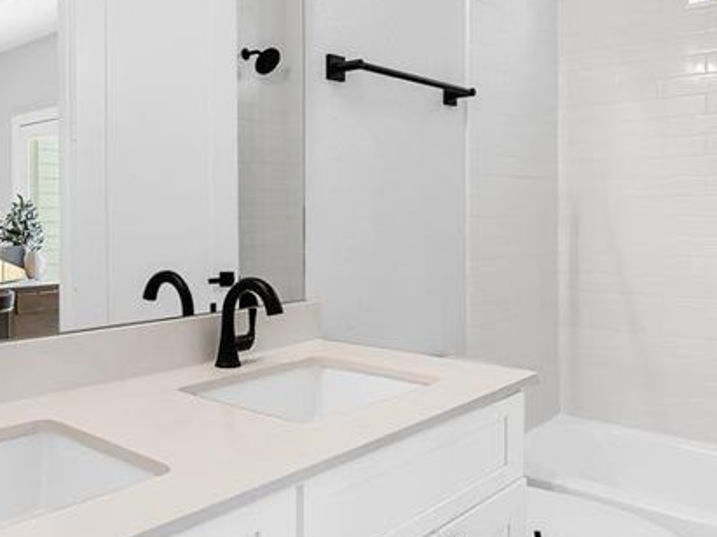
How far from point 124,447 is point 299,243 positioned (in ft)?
2.91

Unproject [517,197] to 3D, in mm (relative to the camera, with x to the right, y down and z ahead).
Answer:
(548, -257, 2824)

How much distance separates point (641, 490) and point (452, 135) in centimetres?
147

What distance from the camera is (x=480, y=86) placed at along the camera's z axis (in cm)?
255

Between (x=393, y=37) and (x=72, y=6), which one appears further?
(x=393, y=37)

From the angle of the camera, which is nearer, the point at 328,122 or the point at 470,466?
the point at 470,466

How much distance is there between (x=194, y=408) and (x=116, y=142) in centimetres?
53

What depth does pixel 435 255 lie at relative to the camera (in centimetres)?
231

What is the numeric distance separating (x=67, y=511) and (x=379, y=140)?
146cm

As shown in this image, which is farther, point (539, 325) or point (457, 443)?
point (539, 325)

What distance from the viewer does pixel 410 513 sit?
1.17m

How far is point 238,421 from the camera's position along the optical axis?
3.59 ft

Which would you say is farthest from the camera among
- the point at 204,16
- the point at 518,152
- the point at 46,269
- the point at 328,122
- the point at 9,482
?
the point at 518,152

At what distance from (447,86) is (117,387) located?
4.51 ft

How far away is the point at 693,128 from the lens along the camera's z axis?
2.84 meters

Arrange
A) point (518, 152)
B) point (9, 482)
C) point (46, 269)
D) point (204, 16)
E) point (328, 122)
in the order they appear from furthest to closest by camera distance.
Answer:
point (518, 152) > point (328, 122) > point (204, 16) > point (46, 269) > point (9, 482)

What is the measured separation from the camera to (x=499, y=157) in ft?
8.84

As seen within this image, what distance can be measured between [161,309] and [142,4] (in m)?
0.59

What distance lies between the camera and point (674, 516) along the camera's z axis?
232 centimetres

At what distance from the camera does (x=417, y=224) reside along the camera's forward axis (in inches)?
87.3

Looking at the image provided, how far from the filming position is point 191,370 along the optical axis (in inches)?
57.1

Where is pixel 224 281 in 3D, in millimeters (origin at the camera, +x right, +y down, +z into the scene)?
(-287, 27, 1588)

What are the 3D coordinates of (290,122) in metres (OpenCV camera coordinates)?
(-0.16, -0.33, 1.72)
